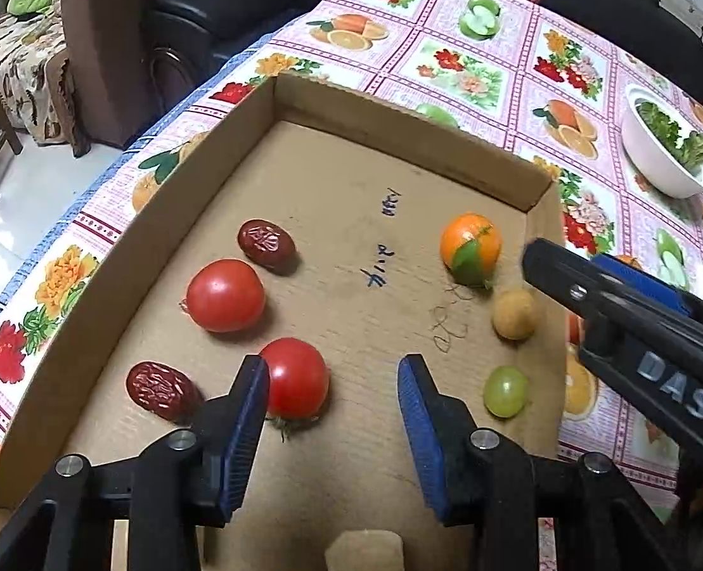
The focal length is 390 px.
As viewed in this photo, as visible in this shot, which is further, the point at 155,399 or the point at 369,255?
the point at 369,255

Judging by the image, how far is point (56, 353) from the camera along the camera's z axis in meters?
0.13

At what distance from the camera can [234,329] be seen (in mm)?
165

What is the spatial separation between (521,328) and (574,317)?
2.40 inches

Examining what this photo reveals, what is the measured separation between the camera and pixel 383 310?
0.20m

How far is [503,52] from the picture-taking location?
1.170 feet

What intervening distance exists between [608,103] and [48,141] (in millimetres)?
1816

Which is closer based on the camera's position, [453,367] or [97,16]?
[453,367]

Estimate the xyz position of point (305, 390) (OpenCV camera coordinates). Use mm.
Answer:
(-18, 41, 149)

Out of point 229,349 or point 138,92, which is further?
point 138,92

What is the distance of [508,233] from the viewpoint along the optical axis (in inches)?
9.43

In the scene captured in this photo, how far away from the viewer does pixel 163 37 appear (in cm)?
95.1

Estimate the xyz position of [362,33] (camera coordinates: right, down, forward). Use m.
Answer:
(0.015, -0.257, 0.342)

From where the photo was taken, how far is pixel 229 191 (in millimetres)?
219

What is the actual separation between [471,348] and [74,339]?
0.620ft

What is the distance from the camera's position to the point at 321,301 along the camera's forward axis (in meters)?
0.19

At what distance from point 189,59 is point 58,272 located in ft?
3.71

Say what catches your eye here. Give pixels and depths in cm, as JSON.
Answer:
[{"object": "shallow cardboard box", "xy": [403, 137], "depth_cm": 24.4}, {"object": "pale chunk", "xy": [365, 564], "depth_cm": 11.5}, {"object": "yellow-brown fruit", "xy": [515, 314], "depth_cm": 18.9}, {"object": "green grape", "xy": [506, 391], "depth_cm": 17.0}, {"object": "red tomato", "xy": [296, 378], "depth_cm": 14.7}]
